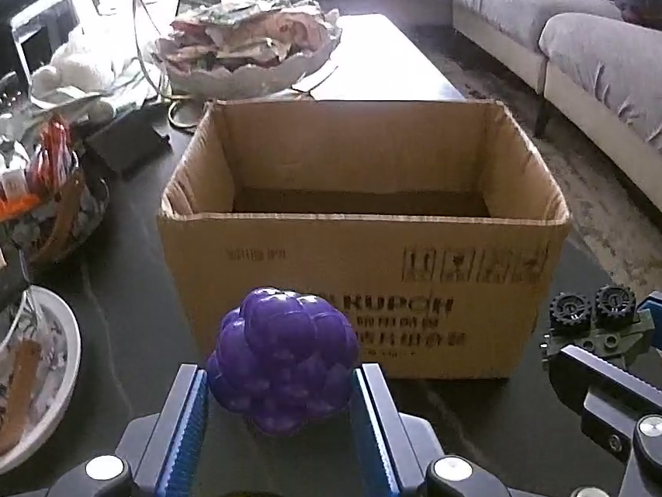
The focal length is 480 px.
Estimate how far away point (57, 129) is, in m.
0.46
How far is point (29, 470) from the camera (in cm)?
30.5
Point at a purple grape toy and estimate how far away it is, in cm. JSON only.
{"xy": [282, 361], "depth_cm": 10.8}
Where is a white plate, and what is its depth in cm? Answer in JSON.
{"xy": [58, 312], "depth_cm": 39.8}
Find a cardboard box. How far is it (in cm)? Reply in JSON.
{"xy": [377, 182], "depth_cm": 37.1}
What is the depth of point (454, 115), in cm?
33.6
